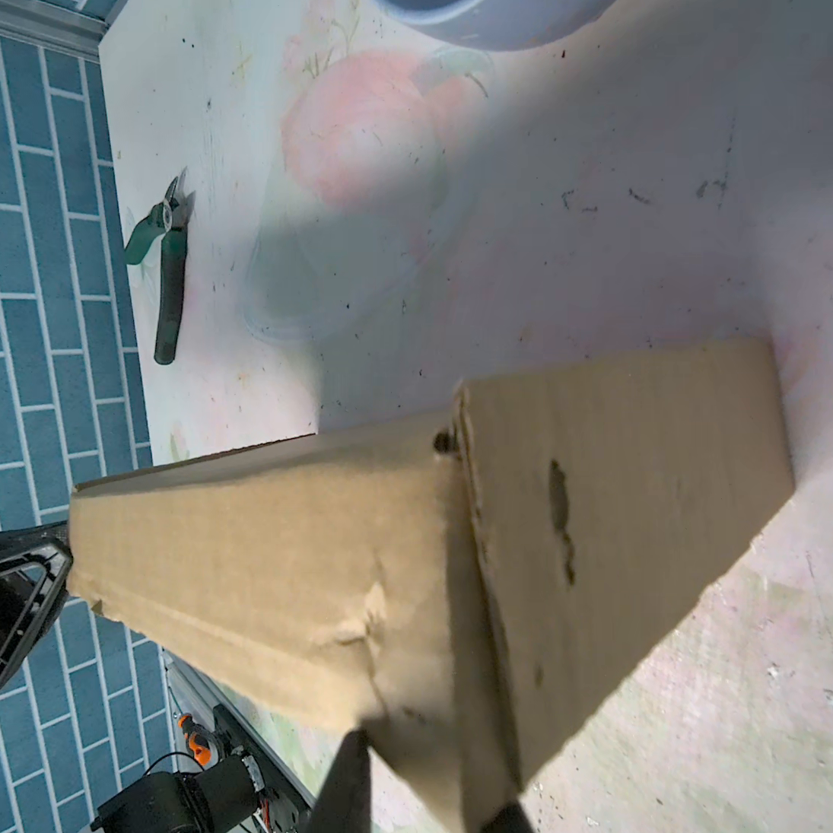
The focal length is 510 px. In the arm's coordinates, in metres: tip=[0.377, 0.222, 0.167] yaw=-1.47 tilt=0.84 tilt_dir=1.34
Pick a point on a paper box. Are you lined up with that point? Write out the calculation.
Paper box: pixel (430, 578)
Going straight down, the gripper lands at: (703, 534)
Error right in the picture ≈ 0.013 m (as if seen from straight overhead; perspective puts the point's pixel left of the landing spot)
Error up in the picture ≈ 0.038 m (as if seen from straight overhead; perspective puts the point's pixel below the landing spot)
Picture right, in the arm's axes = (cos(yaw), sin(yaw)) = (cos(-1.47), sin(-1.47)) = (0.101, -0.995)
Picture up, in the arm's axes = (-sin(yaw), cos(yaw)) = (0.995, 0.101)
Move = error right × picture right + error up × picture up = 0.013 × (0.101, -0.995) + 0.038 × (0.995, 0.101) = (0.039, -0.009) m
New position = tip + move = (0.377, 0.222) + (0.039, -0.009) = (0.416, 0.213) m
Length of the move = √(0.039² + (-0.009)²) = 0.040 m
Lined up (within 0.02 m)? 0.040 ≥ 0.02, so no
